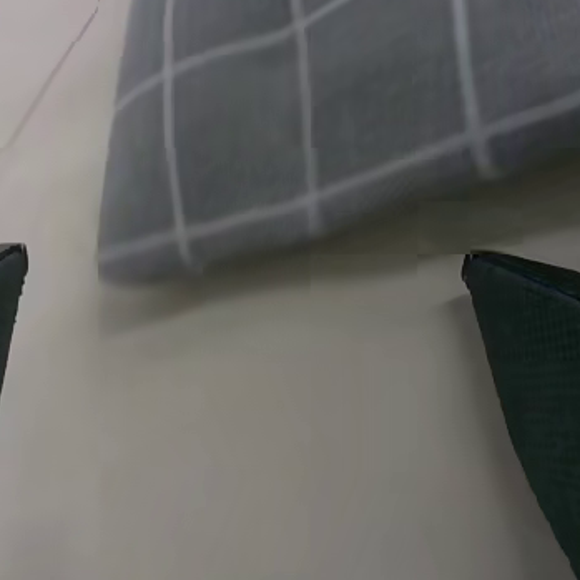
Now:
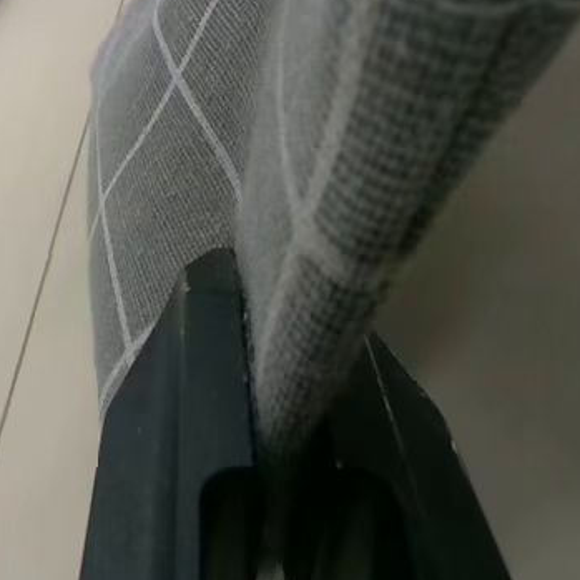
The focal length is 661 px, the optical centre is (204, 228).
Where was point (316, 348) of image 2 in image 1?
moved
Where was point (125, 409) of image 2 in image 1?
on the gripper
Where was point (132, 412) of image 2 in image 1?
on the gripper
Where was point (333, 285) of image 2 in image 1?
moved
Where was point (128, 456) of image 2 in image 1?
on the gripper
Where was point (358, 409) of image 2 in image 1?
on the gripper
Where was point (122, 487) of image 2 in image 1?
on the gripper
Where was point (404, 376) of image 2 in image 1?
on the gripper
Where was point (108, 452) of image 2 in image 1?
on the gripper
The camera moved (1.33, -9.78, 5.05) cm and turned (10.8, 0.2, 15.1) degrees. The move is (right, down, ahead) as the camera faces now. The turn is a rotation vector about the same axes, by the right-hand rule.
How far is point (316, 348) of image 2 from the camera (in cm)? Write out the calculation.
In image 1: it moved, so can't triangulate
Estimated depth ≈ 5.8 cm
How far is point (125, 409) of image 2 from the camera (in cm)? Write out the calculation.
In image 1: it moves with the camera, so can't triangulate
Estimated depth ≈ 6.5 cm
